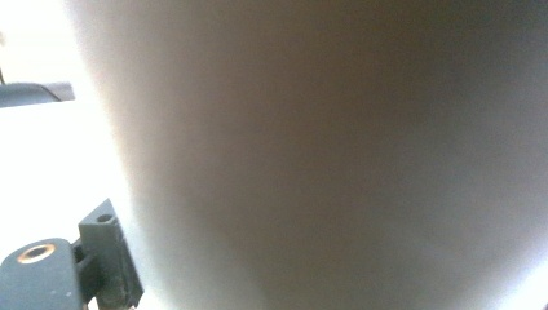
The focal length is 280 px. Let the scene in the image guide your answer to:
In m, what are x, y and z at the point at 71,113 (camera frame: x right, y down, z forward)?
(-0.308, -0.063, 0.425)

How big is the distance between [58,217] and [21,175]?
8.1 centimetres

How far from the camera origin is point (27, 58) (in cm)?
122.8

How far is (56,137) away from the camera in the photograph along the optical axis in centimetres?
37.1

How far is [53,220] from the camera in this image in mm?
273

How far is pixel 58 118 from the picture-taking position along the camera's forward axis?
0.406 m

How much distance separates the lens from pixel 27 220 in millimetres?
266

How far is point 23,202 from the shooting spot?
28.1 cm

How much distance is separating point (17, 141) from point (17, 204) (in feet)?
0.379

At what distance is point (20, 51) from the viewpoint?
1194 millimetres

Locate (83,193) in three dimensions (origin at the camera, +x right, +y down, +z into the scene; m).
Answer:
(-0.211, 0.043, 0.309)

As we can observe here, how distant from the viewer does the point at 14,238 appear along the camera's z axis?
0.250 metres

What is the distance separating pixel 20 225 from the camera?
26.0 cm

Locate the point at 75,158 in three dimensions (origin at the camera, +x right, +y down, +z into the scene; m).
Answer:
(-0.248, 0.005, 0.350)

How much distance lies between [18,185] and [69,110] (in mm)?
174
